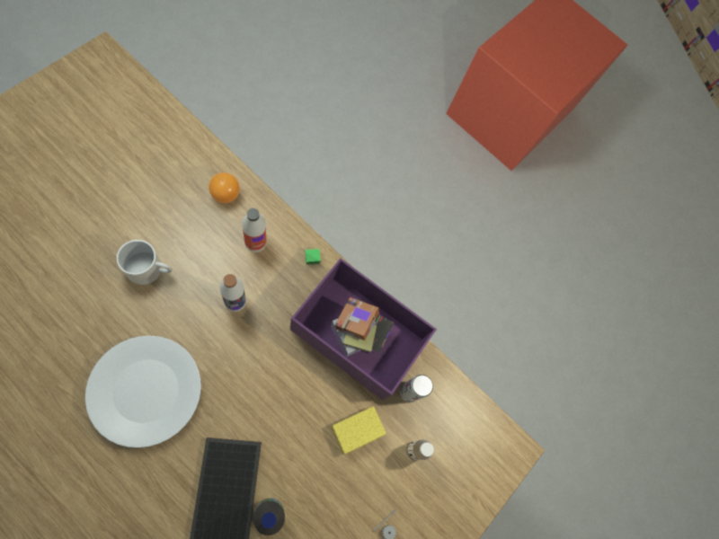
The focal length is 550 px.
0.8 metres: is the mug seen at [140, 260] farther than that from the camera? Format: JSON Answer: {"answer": true}
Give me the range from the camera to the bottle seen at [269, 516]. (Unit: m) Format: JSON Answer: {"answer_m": 1.13}
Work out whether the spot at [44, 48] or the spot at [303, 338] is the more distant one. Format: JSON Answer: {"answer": "spot at [44, 48]"}
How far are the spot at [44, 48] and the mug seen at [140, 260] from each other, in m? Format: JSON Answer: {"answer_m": 1.57}
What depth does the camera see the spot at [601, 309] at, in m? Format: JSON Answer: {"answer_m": 2.35}
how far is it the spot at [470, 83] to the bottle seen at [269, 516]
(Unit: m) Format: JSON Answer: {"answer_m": 1.89}
